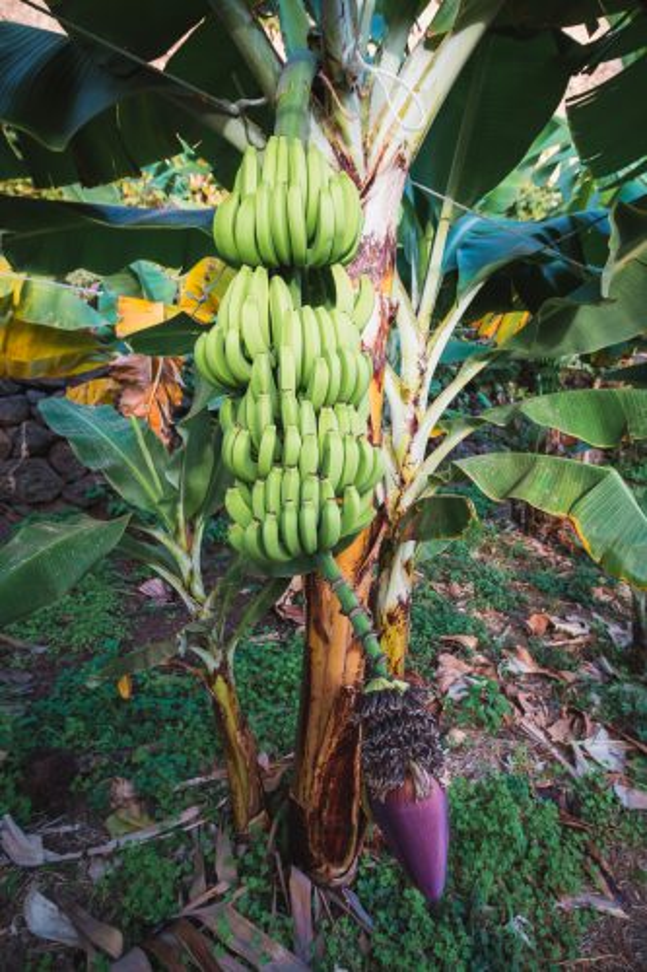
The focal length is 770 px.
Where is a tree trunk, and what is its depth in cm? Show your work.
Pixel: (331, 630)
Endpoints: (319, 881), (395, 164)
Size in pixels = √((395 − 319)² + (881 − 164)²) = 721 px
Physical size ≈ 179.3 cm
Depth = focal length × physical size ÷ size in pixels = 770 × 179.3 ÷ 721 = 191.5 cm
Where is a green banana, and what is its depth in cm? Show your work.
Pixel: (313, 189)
Endpoints: (309, 238), (315, 148)
Size in pixels = √((315 − 309)² + (238 − 148)²) = 90 px
Physical size ≈ 14.1 cm
Depth = focal length × physical size ÷ size in pixels = 770 × 14.1 ÷ 90 = 120.6 cm
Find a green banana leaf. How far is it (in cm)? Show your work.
Pixel: (494, 113)
Endpoints: (434, 205), (552, 32)
Size in pixels = √((552 − 434)² + (205 − 32)²) = 209 px
Physical size ≈ 56.7 cm
Depth = focal length × physical size ÷ size in pixels = 770 × 56.7 ÷ 209 = 208.9 cm
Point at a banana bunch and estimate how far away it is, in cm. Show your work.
Pixel: (292, 360)
Endpoints: (284, 138), (300, 570)
Size in pixels = √((300 − 284)² + (570 − 138)²) = 432 px
Physical size ≈ 67.4 cm
Depth = focal length × physical size ÷ size in pixels = 770 × 67.4 ÷ 432 = 120.1 cm
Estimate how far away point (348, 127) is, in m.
1.52
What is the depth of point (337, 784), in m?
2.01
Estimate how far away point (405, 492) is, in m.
2.00
